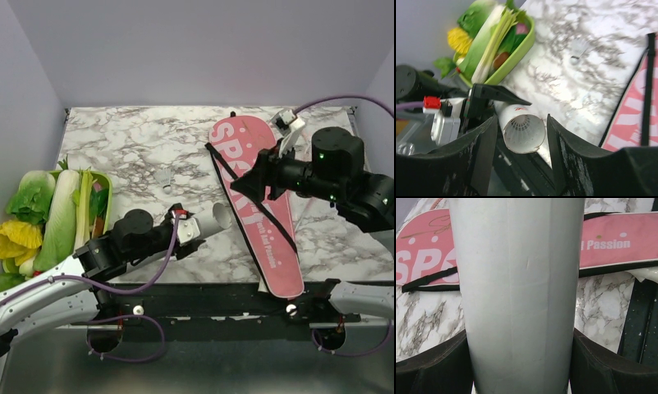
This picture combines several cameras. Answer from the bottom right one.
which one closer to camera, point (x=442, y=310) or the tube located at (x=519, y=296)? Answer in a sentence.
Comparing point (x=442, y=310) and the tube located at (x=519, y=296), the smaller distance from the camera belongs to the tube located at (x=519, y=296).
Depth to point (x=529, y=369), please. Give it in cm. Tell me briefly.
The distance from the camera to point (x=529, y=369) is 8.8 cm.
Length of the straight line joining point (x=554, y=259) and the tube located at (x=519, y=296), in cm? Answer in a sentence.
As the crow flies, point (x=554, y=259) to the tube located at (x=519, y=296) is 2.0 cm.
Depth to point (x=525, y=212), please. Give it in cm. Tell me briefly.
The distance between the lens and point (x=525, y=212) is 6.9 cm.
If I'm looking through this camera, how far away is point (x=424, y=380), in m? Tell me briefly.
Point (x=424, y=380) has a depth from the camera of 0.069 m.
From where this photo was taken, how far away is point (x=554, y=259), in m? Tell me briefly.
Point (x=554, y=259) is at a depth of 0.077 m.
